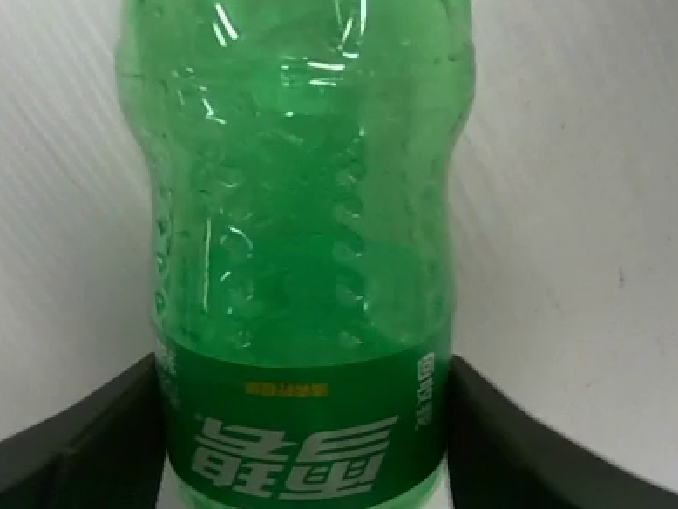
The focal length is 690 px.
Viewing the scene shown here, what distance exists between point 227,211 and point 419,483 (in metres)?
0.061

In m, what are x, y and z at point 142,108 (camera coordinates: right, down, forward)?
(-0.034, -0.025, 0.118)

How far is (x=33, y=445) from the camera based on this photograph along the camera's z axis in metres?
0.094

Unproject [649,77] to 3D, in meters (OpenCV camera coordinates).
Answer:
(0.071, -0.040, 0.157)

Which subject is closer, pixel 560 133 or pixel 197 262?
pixel 197 262

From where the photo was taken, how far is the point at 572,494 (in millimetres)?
76

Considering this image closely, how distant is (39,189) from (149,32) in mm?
64

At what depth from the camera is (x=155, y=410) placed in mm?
133

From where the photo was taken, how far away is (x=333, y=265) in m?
0.112

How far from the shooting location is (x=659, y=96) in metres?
0.158

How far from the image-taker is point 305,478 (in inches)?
4.56

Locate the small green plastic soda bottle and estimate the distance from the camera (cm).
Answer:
(293, 269), 11.1 cm

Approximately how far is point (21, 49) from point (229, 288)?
0.082m

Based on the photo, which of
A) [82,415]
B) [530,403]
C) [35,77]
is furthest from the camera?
[530,403]

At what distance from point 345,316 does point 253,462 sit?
3.0 cm

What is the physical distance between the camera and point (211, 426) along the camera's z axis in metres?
0.117

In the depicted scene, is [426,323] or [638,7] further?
[638,7]

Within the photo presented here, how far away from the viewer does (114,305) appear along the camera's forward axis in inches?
6.55
